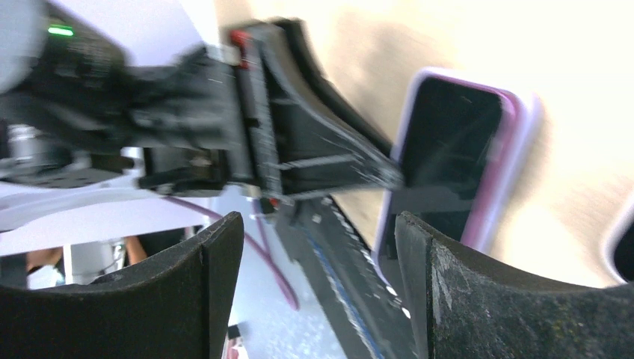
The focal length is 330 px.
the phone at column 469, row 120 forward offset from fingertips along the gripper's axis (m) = 0.051
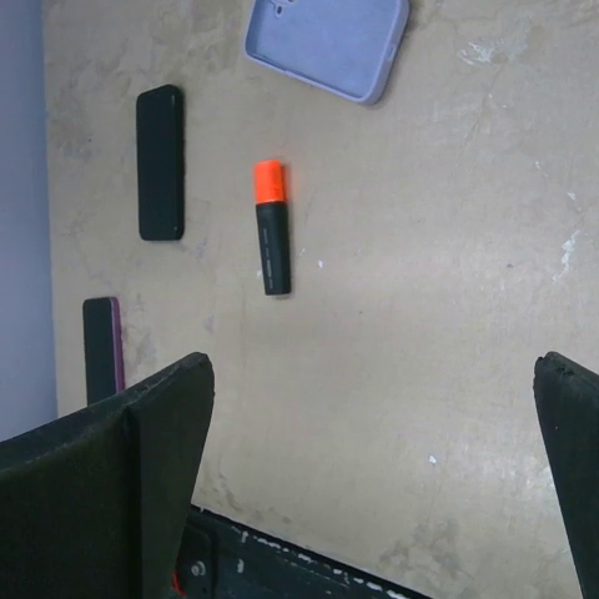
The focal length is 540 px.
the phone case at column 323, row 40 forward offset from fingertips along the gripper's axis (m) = 0.320
